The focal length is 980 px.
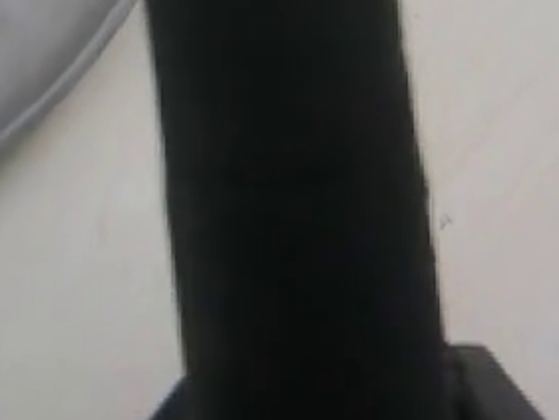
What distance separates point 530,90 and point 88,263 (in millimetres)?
131

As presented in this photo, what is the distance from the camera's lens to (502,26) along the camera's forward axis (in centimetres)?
27.3

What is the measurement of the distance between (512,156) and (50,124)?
127mm

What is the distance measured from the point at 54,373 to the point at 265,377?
19.6cm

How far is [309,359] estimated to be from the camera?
2.93 inches

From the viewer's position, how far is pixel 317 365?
0.074m

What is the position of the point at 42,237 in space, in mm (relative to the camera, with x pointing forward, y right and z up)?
(259, -61, -7)

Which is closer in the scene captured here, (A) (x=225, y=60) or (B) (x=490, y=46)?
(A) (x=225, y=60)

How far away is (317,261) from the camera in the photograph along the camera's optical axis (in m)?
0.073

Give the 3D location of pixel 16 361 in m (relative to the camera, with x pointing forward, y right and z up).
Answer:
(0.260, -0.067, -0.038)

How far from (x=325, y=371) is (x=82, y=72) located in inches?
7.73

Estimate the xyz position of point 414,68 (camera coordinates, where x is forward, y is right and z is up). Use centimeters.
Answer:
(27.0, 3.8, 3.9)

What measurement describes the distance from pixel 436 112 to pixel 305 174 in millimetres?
205

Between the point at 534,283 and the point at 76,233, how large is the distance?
0.419 ft

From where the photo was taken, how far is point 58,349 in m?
0.261

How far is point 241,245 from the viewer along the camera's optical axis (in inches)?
2.92

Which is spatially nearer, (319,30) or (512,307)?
(319,30)

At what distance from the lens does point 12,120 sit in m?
0.253

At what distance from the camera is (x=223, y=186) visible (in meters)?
0.074

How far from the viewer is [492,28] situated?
0.894ft
